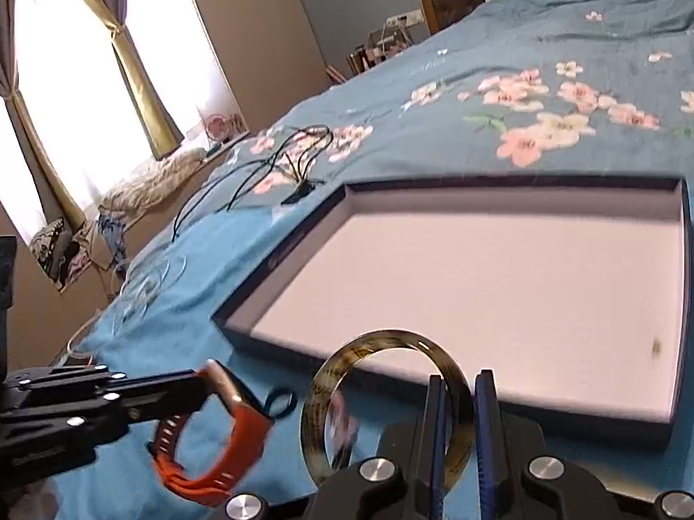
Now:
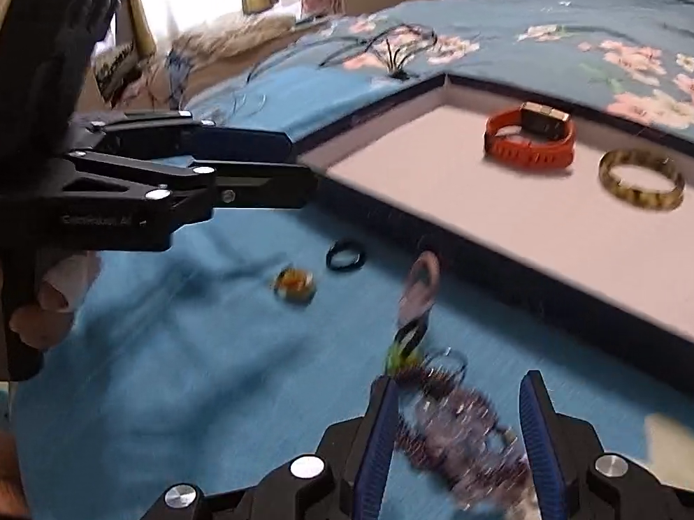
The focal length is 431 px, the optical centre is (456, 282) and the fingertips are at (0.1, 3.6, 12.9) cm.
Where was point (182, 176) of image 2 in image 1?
[94, 408]
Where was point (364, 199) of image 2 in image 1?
[288, 352]
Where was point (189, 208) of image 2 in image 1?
[104, 429]
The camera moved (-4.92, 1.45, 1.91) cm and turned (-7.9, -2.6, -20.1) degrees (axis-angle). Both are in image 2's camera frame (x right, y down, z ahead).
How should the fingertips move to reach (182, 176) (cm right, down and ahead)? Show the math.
Match in image 1: (94, 408)
Lens distortion: too large to triangulate
Depth ≈ 12.4 cm
Right of the camera ≈ -9.5 cm
Down from the camera ≈ -3.7 cm
From the fingertips = (right, down, depth) − fingertips = (-9.5, -3.7, 12.4) − (0.1, 3.6, 12.9) = (-9.6, -7.3, -0.5) cm
Would the fingertips close on that exact spot? no
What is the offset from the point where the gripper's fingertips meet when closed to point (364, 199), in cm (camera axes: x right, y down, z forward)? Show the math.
Match in image 1: (288, 352)
Lens distortion: too large to triangulate
Depth ≈ 22.6 cm
Right of the camera ≈ -5.0 cm
Down from the camera ≈ -4.5 cm
From the fingertips = (right, down, depth) − fingertips = (-5.0, -4.5, 22.6) − (0.1, 3.6, 12.9) = (-5.1, -8.1, 9.7) cm
Would the fingertips close on that exact spot? no
